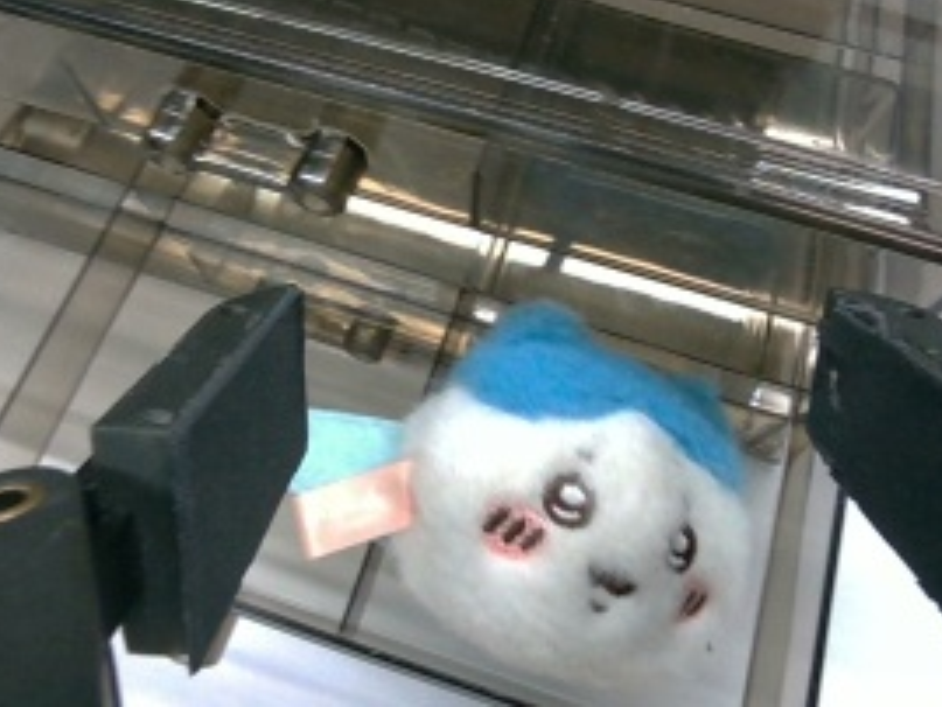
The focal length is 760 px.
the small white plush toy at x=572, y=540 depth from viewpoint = 0.112 m
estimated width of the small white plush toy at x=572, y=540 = 0.056 m
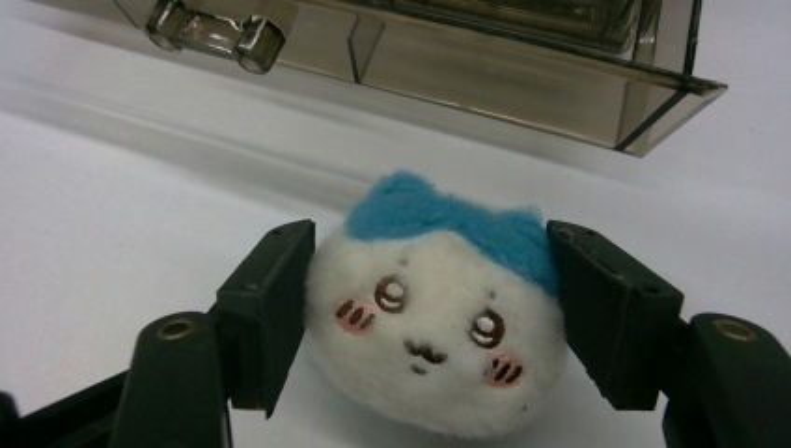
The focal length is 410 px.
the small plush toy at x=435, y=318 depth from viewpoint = 0.070 m
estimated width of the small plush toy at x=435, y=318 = 0.051 m
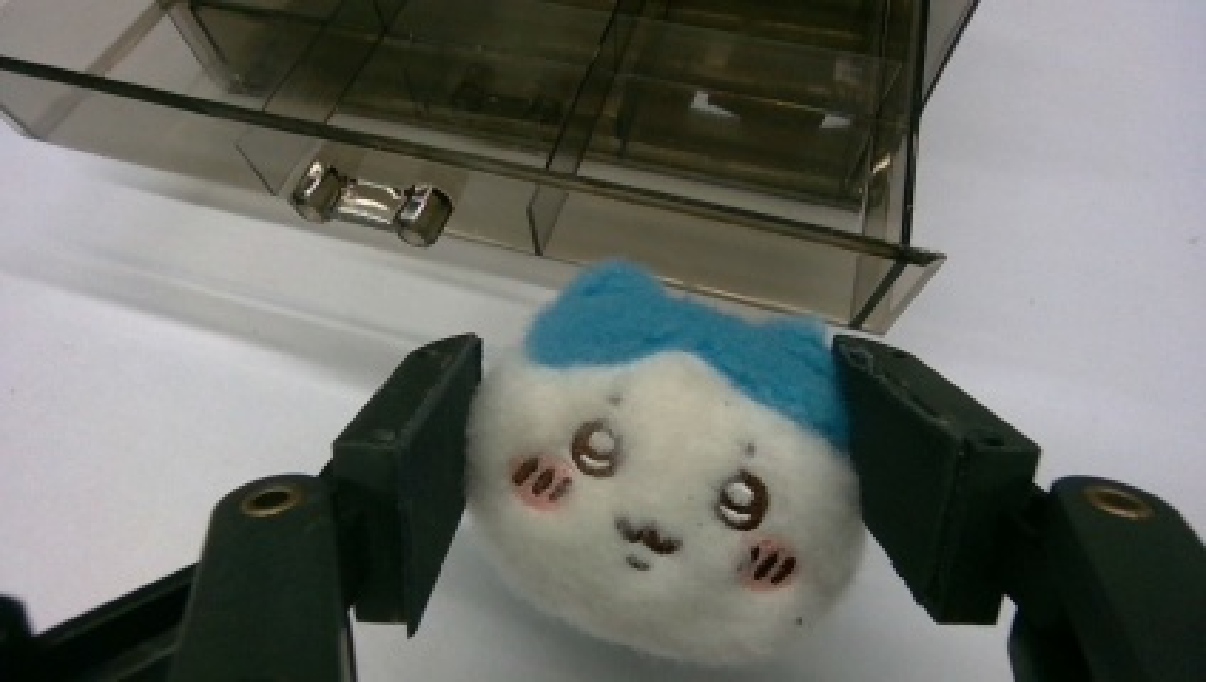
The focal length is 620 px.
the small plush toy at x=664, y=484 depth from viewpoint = 0.070 m
